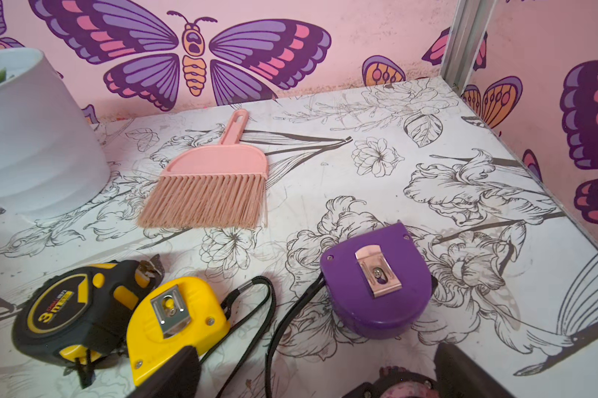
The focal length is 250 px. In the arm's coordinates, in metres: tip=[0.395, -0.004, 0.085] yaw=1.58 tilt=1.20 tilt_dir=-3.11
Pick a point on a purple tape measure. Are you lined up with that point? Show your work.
Purple tape measure: pixel (376, 272)
Spot straight below the gripper: (326, 396)
Offset right in the picture: about 0.035 m
Offset up in the picture: about 0.059 m
Picture right, in the arm's axes = (cos(yaw), sin(yaw)) = (cos(1.58), sin(1.58)) = (-0.009, 1.000)
Picture up, in the arm's axes = (-sin(yaw), cos(yaw)) = (-1.000, -0.009)
Move = offset right * picture right + offset up * picture up = 0.035 * (-0.009, 1.000) + 0.059 * (-1.000, -0.009) = (-0.059, 0.034) m
Goal = tip + move = (0.395, -0.004) + (-0.059, 0.034) = (0.336, 0.030) m
Distance to move = sqrt((-0.059)^2 + 0.034^2) = 0.068 m
Lined up (within 0.02 m)? 0.068 >= 0.02, so no
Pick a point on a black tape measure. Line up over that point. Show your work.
Black tape measure: pixel (70, 326)
Spot straight below the gripper: (326, 396)
Offset right in the picture: about -0.157 m
Offset up in the picture: about 0.029 m
Picture right, in the arm's axes = (cos(yaw), sin(yaw)) = (cos(1.58), sin(1.58)) = (-0.009, 1.000)
Picture up, in the arm's axes = (-sin(yaw), cos(yaw)) = (-1.000, -0.009)
Move = offset right * picture right + offset up * picture up = -0.157 * (-0.009, 1.000) + 0.029 * (-1.000, -0.009) = (-0.028, -0.157) m
Goal = tip + move = (0.395, -0.004) + (-0.028, -0.157) = (0.367, -0.161) m
Distance to move = sqrt((-0.028)^2 + (-0.157)^2) = 0.159 m
Lined up before moving (within 0.02 m)? 0.159 >= 0.02, so no
